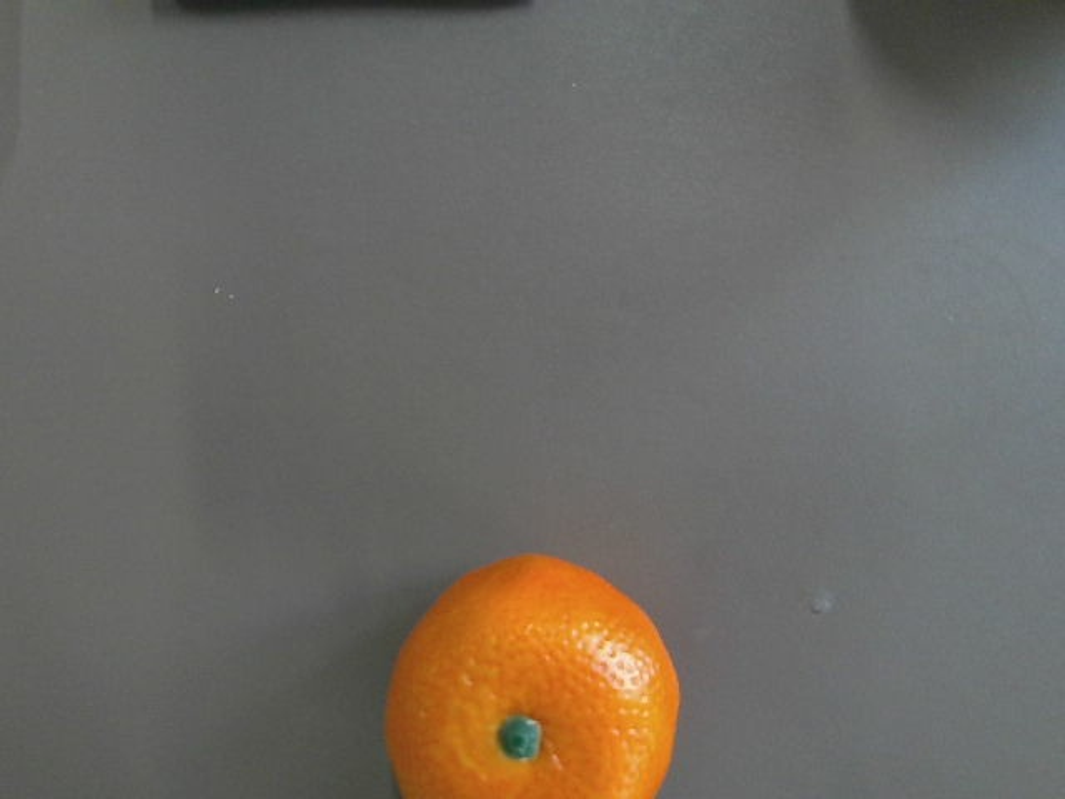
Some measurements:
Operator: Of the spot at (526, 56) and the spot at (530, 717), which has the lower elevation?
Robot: the spot at (526, 56)
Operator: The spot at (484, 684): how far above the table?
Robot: 5.6 cm
